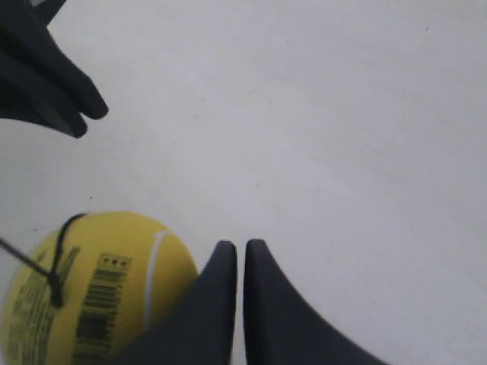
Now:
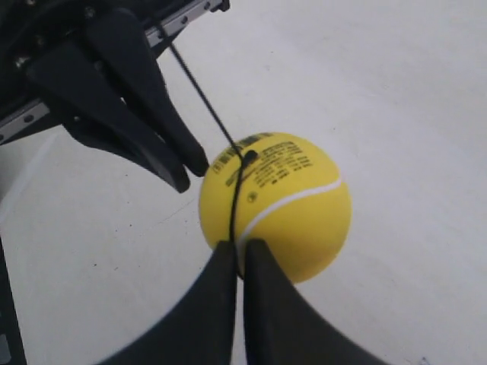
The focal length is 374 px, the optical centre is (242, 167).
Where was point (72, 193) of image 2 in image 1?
out of view
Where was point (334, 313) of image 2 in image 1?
out of view
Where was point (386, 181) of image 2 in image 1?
[302, 239]
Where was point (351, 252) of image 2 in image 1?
hidden
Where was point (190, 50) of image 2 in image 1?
[118, 91]
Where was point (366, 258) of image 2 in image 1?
hidden
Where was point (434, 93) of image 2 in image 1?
[351, 147]
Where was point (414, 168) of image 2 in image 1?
[329, 226]
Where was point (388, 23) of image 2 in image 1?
[312, 74]
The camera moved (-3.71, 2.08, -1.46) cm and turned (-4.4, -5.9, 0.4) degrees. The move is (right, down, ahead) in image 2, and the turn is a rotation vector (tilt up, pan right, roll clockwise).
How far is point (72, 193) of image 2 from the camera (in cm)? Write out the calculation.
Match in image 1: out of view, so can't triangulate
Estimated depth ≈ 38.2 cm
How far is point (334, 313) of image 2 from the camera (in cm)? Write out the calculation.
Match in image 1: out of view, so can't triangulate
Estimated depth ≈ 24.6 cm
